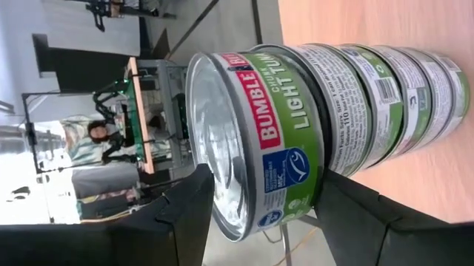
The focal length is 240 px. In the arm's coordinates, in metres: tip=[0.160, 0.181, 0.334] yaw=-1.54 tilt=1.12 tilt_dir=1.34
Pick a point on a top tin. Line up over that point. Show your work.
Top tin: at (255, 140)
Where the gripper would land: (261, 177)
Error right in the image ≈ 0.020 m, ignoring height (the point only appears left of the landing spot because of the viewpoint)
Error up in the image ≈ 0.020 m
Image right, in the arm's axes = (cos(yaw), sin(yaw)) = (cos(-1.54), sin(-1.54)) = (0.031, -1.000)
Image up, in the arm's axes = (-sin(yaw), cos(yaw)) = (1.000, 0.031)
Move = error right * image right + error up * image up = 0.020 * (0.031, -1.000) + 0.020 * (1.000, 0.031) = (0.021, -0.019) m
Goal = tip + move = (0.160, 0.181) + (0.021, -0.019) = (0.181, 0.162) m
Distance to move = sqrt(0.021^2 + (-0.019)^2) = 0.028 m
Lined up before the move (within 0.02 m)? 0.028 >= 0.02, so no
